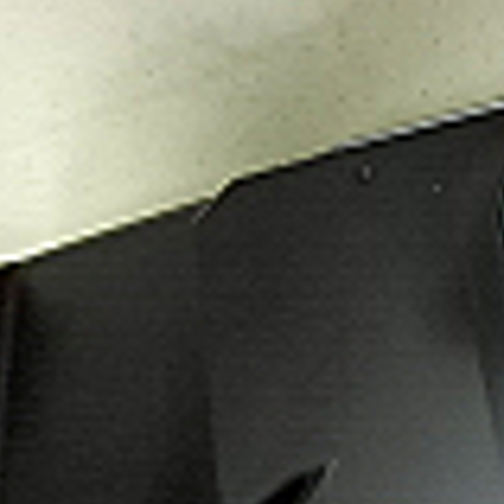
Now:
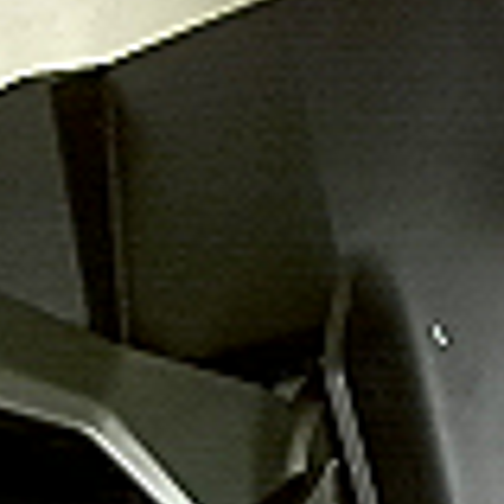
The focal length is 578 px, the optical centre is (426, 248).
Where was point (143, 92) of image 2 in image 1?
[52, 289]
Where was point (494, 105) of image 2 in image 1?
[447, 420]
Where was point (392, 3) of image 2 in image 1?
[319, 257]
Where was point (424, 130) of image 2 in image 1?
[349, 442]
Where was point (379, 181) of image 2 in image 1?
out of view
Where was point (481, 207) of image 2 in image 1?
out of view
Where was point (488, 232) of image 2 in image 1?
out of view
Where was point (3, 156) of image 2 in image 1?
out of view
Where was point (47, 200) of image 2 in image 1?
out of view
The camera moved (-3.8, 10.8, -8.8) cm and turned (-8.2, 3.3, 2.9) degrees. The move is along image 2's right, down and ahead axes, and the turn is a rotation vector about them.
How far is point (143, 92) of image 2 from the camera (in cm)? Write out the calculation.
In image 1: (52, 289)
Lens distortion: small
With the camera's turn undone = (52, 289) rotated by (8.2, -3.3, -2.9) degrees = (4, 227)
Parallax in x = 4 − 143 = -139 px
Pixels from centre = 4 − 426 = -422 px
Depth = (focal length × move right − pixels from centre × move ahead) ÷ parallax = (578 × (-3.8) − (-422) × (-8.8)) ÷ (-139) = (-2196.4 − 3713.6) ÷ (-139) = -5910 ÷ (-139) = 42.5 cm
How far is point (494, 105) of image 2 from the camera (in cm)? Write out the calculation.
In image 1: (447, 420)
Lens distortion: small
With the camera's turn undone = (447, 420) rotated by (8.2, -3.3, -2.9) degrees = (420, 333)
Parallax in y = 333 − 105 = 228 px
Pixels from centre = 333 − 248 = 85 px
Depth = (focal length × move down − pixels from centre × move ahead) ÷ parallax = (578 × 10.8 − 85 × (-8.8)) ÷ 228 = (6242.4 − (-748)) ÷ 228 = 6990.4 ÷ 228 = 30.7 cm
